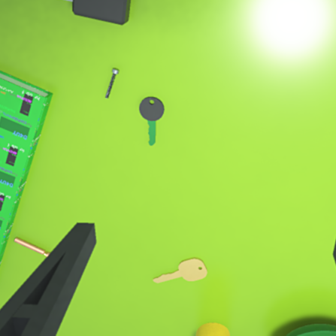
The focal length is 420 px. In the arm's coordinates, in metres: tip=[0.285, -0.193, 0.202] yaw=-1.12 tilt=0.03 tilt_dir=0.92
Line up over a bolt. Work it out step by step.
Bolt: at (114, 73)
Where the gripper would land: (229, 48)
Offset right in the image ≈ -0.090 m
Offset up in the image ≈ -0.024 m
Image right, in the arm's axes = (cos(yaw), sin(yaw)) = (cos(-1.12), sin(-1.12)) = (0.436, -0.900)
Image up, in the arm's axes = (-sin(yaw), cos(yaw)) = (0.900, 0.436)
Move = offset right * image right + offset up * image up = -0.090 * (0.436, -0.900) + (-0.024) * (0.900, 0.436) = (-0.061, 0.071) m
Target = tip + move = (0.285, -0.193) + (-0.061, 0.071) = (0.224, -0.122) m
Distance to move = sqrt((-0.061)^2 + 0.071^2) = 0.094 m
Lined up before the move (within 0.02 m)? 0.094 >= 0.02, so no
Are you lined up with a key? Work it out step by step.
Key: at (152, 114)
Where the gripper would land: (229, 48)
Offset right in the image ≈ -0.061 m
Offset up in the image ≈ -0.058 m
Image right, in the arm's axes = (cos(yaw), sin(yaw)) = (cos(-1.12), sin(-1.12)) = (0.436, -0.900)
Image up, in the arm's axes = (-sin(yaw), cos(yaw)) = (0.900, 0.436)
Move = offset right * image right + offset up * image up = -0.061 * (0.436, -0.900) + (-0.058) * (0.900, 0.436) = (-0.079, 0.030) m
Target = tip + move = (0.285, -0.193) + (-0.079, 0.030) = (0.206, -0.163) m
Distance to move = sqrt((-0.079)^2 + 0.030^2) = 0.085 m
Lined up (within 0.02 m)? 0.085 >= 0.02, so no
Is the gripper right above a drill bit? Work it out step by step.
Drill bit: at (31, 246)
Where the gripper would land: (229, 48)
Offset right in the image ≈ -0.182 m
Offset up in the image ≈ -0.202 m
Image right, in the arm's axes = (cos(yaw), sin(yaw)) = (cos(-1.12), sin(-1.12)) = (0.436, -0.900)
Image up, in the arm's axes = (-sin(yaw), cos(yaw)) = (0.900, 0.436)
Move = offset right * image right + offset up * image up = -0.182 * (0.436, -0.900) + (-0.202) * (0.900, 0.436) = (-0.261, 0.076) m
Target = tip + move = (0.285, -0.193) + (-0.261, 0.076) = (0.024, -0.117) m
Distance to move = sqrt((-0.261)^2 + 0.076^2) = 0.272 m
Lined up (within 0.02 m)? 0.272 >= 0.02, so no
